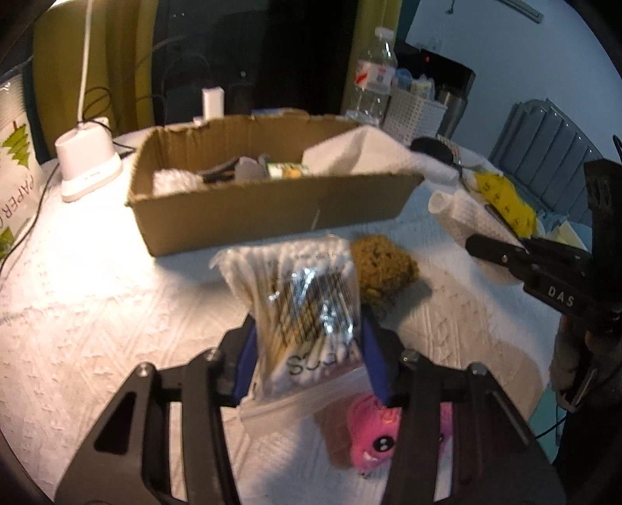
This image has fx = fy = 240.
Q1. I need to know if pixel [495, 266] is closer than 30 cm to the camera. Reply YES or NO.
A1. YES

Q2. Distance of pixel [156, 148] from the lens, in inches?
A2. ~7.5 in

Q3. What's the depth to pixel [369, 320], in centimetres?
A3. ~10.3 cm

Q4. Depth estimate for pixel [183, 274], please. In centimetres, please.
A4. ~16.7 cm

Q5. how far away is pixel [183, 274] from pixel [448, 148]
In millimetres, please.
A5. ~463 mm

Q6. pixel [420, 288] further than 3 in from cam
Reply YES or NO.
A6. YES

